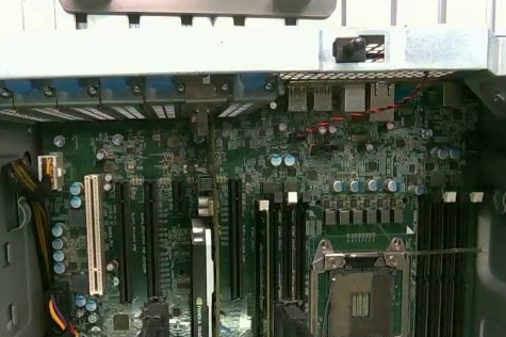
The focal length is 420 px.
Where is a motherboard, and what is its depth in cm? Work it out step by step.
Location: (329, 241)
Opposite edges: (64, 284), (431, 234)
Size in pixels = √((431 - 64)² + (284 - 234)²) = 370 px
True size ≈ 27.7 cm
Depth = focal length · true size / size in pixels = 420 · 27.7 / 370 = 31.4 cm
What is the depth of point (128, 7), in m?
0.311
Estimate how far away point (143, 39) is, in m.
0.152
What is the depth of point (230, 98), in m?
0.197
